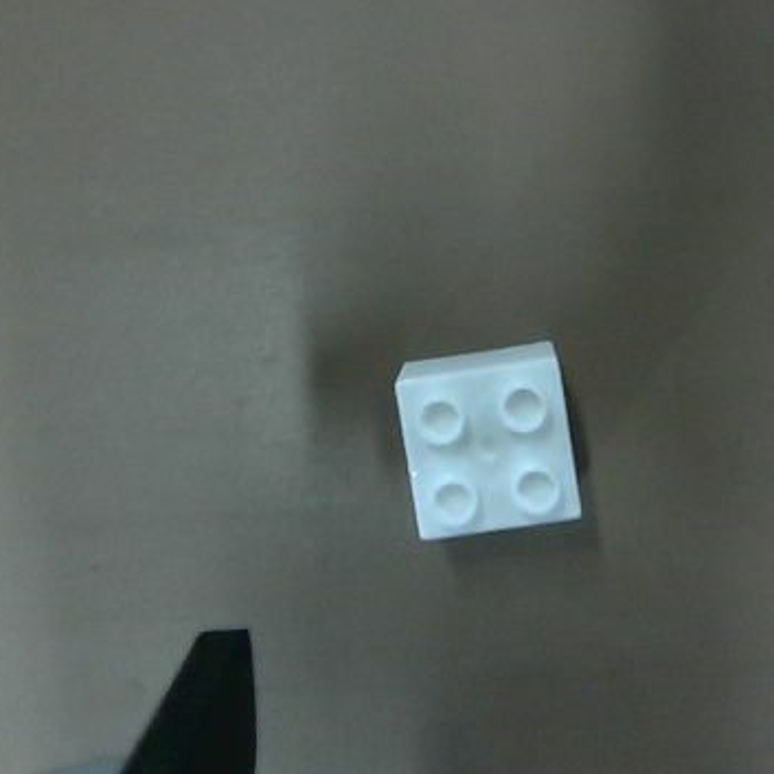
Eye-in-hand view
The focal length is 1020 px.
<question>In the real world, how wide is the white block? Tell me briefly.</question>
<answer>My estimate is 3.0 centimetres.</answer>
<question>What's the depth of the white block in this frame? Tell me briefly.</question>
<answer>Approximately 18.8 centimetres.</answer>
